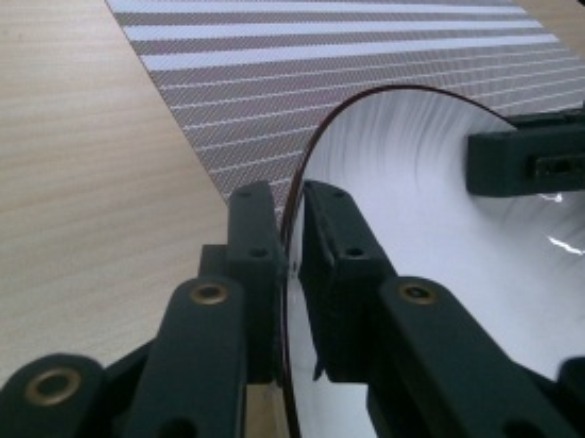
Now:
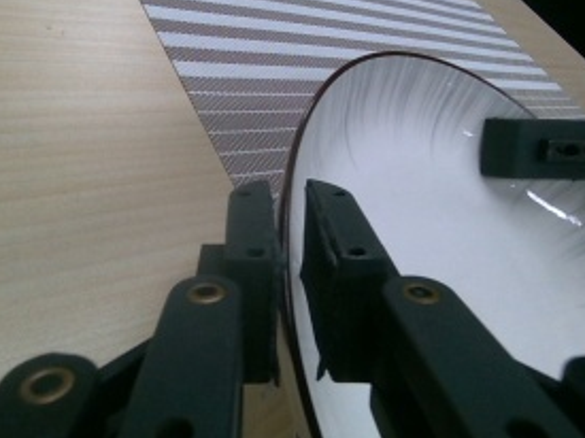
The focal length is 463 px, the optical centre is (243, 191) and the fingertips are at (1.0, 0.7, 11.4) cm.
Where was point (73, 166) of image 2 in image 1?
[38, 177]
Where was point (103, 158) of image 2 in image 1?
[69, 164]
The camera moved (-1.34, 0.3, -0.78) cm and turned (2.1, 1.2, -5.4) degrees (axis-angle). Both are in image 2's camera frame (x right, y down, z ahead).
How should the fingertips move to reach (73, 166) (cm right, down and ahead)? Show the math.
In image 1: (38, 177)
Lens distortion: small
With the camera's turn undone = (38, 177) rotated by (-2.1, -1.2, 5.4) degrees = (28, 174)
Shift in x = 28 - 73 = -45 px
Pixels from centre = 28 - 243 = -215 px
Depth = (focal length * move right - pixels from centre * move ahead) / shift = (463 * (-1.34) - (-215) * (-0.78)) / (-45) = (-620.42 - 167.7) / (-45) = -788.12 / (-45) = 17.5 cm
Right of the camera = (x - centre x) * depth / focal length = (73 - 243) * 17.5 / 463 = -6.4 cm
Down from the camera = (y - centre y) * depth / focal length = (166 - 191) * 17.5 / 463 = -0.9 cm
Offset = (right, down, depth) - fingertips = (-6.4, -0.9, 17.5) - (1.0, 0.7, 11.4) = (-7.4, -1.6, 6.1) cm
Would closing now pinch that exact spot? no
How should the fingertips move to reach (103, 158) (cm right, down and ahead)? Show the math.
In image 1: (69, 164)
Lens distortion: small
With the camera's turn undone = (69, 164) rotated by (-2.1, -1.2, 5.4) degrees = (61, 164)
Shift in x = 61 - 103 = -42 px
Pixels from centre = 61 - 243 = -182 px
Depth = (focal length * move right - pixels from centre * move ahead) / shift = (463 * (-1.34) - (-182) * (-0.78)) / (-42) = (-620.42 - 141.96) / (-42) = -762.38 / (-42) = 18.2 cm
Right of the camera = (x - centre x) * depth / focal length = (103 - 243) * 18.2 / 463 = -5.5 cm
Down from the camera = (y - centre y) * depth / focal length = (158 - 191) * 18.2 / 463 = -1.3 cm
Offset = (right, down, depth) - fingertips = (-5.5, -1.3, 18.2) - (1.0, 0.7, 11.4) = (-6.5, -2.0, 6.8) cm
Would closing now pinch that exact spot? no
